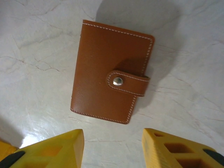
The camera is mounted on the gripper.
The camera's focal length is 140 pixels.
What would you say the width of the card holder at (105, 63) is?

Approx. 8.1 cm

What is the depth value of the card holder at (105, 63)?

Approx. 14.4 cm

